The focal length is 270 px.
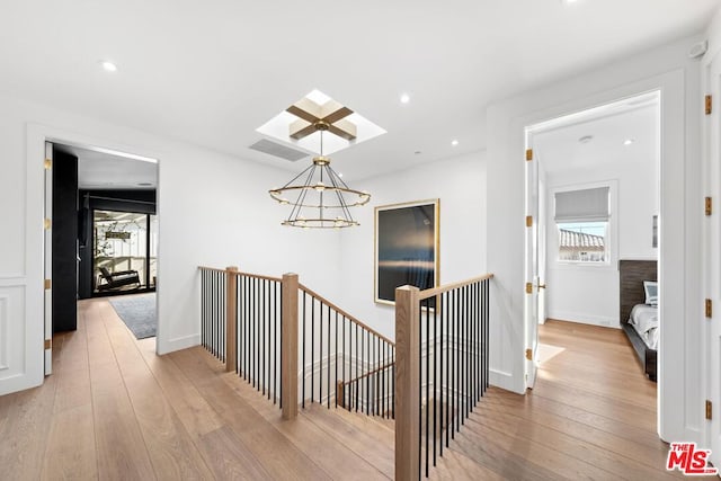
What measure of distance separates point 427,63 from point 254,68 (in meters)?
1.31

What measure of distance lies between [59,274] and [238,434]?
14.2ft

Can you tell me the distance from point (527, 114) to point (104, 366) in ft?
16.0

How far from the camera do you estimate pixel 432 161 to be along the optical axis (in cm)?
426

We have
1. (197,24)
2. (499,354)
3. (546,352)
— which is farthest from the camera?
(546,352)

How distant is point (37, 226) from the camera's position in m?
2.59

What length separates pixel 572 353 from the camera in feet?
10.9

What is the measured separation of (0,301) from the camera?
2.42 meters

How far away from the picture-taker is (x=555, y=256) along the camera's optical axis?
5082 mm

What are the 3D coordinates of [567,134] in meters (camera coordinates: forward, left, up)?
(3.39, -2.59, 1.33)

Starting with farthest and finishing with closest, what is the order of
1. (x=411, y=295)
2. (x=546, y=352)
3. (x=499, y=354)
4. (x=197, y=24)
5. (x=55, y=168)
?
(x=55, y=168) → (x=546, y=352) → (x=499, y=354) → (x=197, y=24) → (x=411, y=295)

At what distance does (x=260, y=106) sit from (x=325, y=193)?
9.77 ft

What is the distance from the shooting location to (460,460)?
5.32 feet

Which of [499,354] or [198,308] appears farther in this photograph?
[198,308]

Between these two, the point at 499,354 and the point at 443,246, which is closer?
the point at 499,354

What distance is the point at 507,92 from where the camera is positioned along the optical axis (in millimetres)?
2354

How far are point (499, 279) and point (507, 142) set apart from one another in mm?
1248

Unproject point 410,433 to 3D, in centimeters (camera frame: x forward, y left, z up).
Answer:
(134, -25, -95)

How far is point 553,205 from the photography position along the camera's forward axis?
201 inches

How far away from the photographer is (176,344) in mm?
3357

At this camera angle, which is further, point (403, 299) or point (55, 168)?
point (55, 168)

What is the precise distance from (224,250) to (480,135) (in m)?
3.72

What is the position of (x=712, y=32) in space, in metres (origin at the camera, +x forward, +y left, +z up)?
(1.59, -2.07, 1.22)
